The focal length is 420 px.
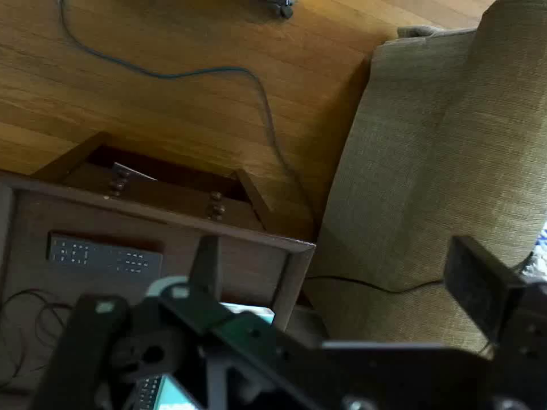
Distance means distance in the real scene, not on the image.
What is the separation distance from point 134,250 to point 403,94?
2.571 ft

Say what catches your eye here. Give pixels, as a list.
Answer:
- book (175, 396)

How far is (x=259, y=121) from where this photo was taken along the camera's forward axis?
4.352ft

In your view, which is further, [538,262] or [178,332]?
[538,262]

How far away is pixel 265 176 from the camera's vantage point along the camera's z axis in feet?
4.543

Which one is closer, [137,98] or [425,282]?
[425,282]

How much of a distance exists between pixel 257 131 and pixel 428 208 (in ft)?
2.207

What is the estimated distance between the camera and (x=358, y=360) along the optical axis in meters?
0.092

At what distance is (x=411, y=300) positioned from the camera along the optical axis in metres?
0.825

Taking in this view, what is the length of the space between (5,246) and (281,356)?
0.674 meters

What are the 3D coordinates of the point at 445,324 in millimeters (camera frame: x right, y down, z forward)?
(315, 220, 786)

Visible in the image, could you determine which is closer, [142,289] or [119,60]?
[142,289]

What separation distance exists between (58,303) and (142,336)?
0.669 metres

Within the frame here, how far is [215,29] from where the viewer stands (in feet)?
3.991

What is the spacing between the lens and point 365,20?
129.3cm

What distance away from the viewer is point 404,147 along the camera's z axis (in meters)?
1.011

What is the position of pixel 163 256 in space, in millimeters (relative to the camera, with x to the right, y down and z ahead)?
(-180, 84, 670)

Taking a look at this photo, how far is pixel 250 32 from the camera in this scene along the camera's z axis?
1.238 metres
